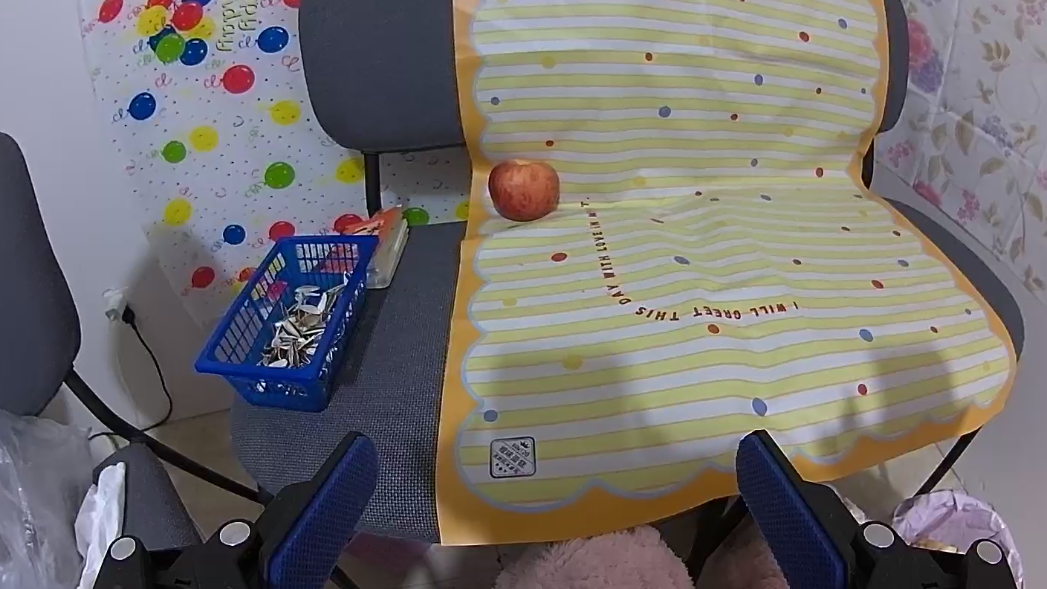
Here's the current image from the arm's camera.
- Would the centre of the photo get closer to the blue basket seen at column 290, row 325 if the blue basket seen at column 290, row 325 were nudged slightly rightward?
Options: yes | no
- yes
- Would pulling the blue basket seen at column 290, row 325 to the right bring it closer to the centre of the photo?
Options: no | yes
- yes
